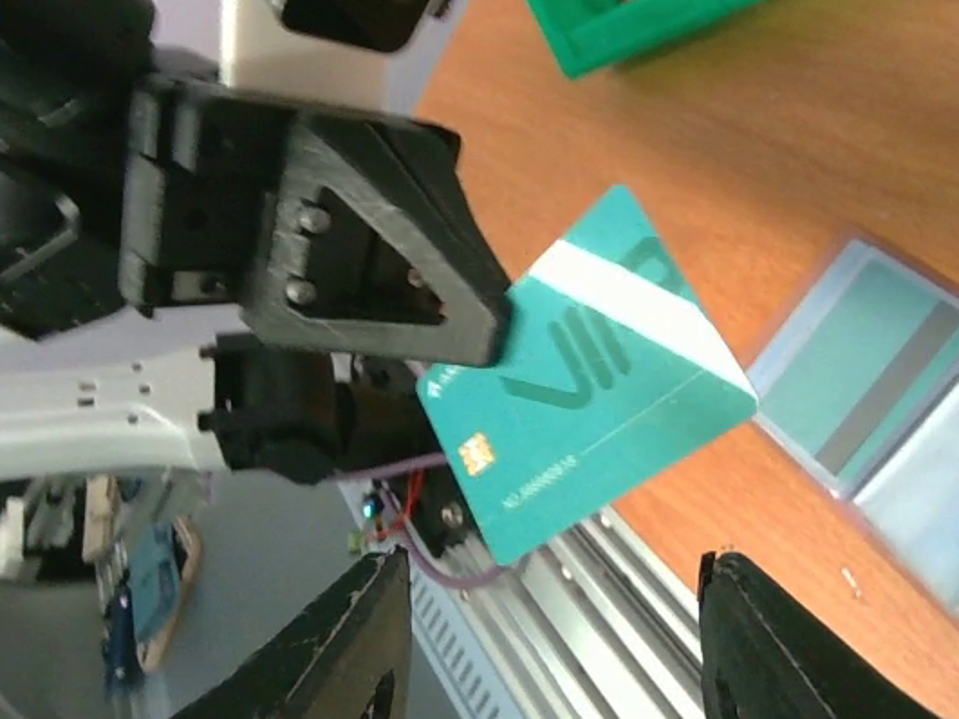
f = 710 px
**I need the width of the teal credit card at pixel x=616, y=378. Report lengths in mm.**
52 mm

